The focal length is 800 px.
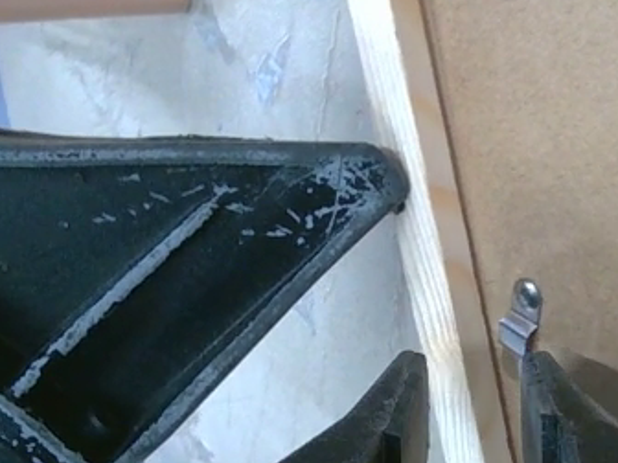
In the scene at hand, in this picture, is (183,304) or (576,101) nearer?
(576,101)

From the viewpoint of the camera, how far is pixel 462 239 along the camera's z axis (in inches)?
6.32

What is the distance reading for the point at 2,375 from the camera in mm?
148

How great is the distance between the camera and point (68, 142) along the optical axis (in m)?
0.155

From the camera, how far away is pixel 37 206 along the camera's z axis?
15.4cm

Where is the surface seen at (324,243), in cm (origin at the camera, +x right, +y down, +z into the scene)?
(0.4, 0.2, 15.9)

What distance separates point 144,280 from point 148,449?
3.1cm

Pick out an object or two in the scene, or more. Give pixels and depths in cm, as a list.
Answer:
- edging (396, 109): 16.1 cm

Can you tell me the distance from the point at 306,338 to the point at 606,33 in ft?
0.536

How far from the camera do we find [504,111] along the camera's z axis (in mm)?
146

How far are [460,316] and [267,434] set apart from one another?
17.1 centimetres

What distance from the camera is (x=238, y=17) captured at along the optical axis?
0.250 m

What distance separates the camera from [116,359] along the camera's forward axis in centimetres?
15.6

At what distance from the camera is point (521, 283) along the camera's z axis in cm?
15.2

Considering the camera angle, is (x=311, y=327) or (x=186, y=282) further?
(x=311, y=327)

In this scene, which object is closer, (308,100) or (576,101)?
(576,101)

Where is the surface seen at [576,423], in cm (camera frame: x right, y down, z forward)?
(3.4, 2.5, 9.8)

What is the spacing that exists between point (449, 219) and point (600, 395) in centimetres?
4.6
